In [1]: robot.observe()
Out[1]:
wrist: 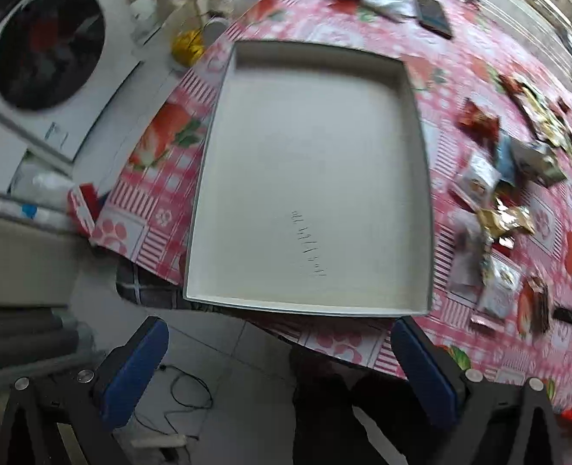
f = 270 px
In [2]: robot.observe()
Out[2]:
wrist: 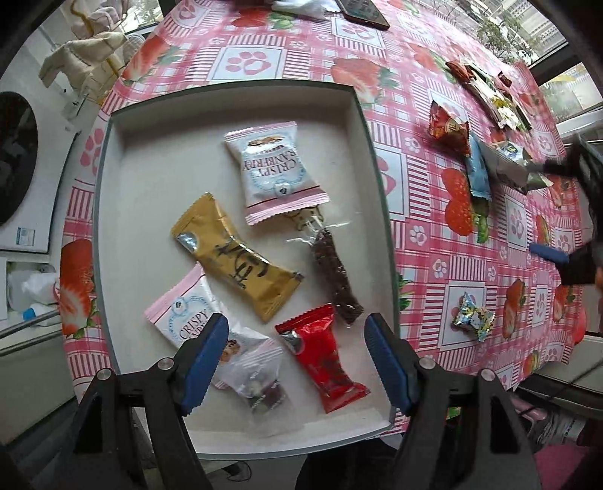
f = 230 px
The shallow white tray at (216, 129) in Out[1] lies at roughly 26 cm from the camera.
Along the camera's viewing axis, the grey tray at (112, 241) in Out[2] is 14 cm out.
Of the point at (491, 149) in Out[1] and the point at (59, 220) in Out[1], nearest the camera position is the point at (491, 149) in Out[1].
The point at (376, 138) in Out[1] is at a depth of 28 cm.
